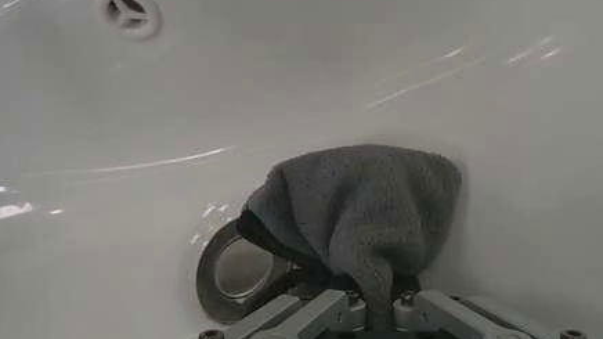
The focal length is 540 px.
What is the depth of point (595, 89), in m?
0.209
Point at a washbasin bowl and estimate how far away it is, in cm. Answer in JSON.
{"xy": [520, 3], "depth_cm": 21.6}
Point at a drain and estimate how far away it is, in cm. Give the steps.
Position in the image: (129, 11)
Edges: (96, 1), (159, 26)
Size in pixels = √((159 - 96)² + (26 - 1)²) = 68 px
Actual size ≈ 3.1 cm
Distance from the camera = focal length × actual size / size in pixels = 540 × 3.1 / 68 = 24.6 cm
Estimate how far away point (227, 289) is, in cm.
27.6
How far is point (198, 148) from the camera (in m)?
0.303
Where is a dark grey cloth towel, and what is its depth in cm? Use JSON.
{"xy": [367, 211], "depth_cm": 18.6}
